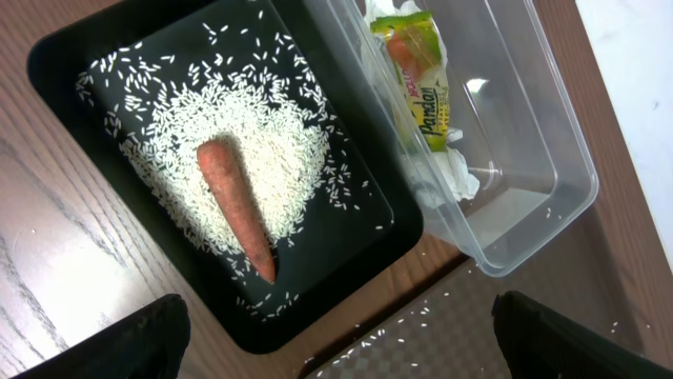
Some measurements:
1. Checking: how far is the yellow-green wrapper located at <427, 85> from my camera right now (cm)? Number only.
29.0
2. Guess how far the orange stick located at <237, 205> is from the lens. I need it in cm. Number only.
26.8
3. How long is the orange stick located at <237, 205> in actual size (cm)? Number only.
12.0
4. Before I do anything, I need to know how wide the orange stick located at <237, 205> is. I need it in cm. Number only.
2.4
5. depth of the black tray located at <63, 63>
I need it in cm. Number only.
23.8
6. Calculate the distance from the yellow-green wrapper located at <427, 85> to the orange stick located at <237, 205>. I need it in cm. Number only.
18.6
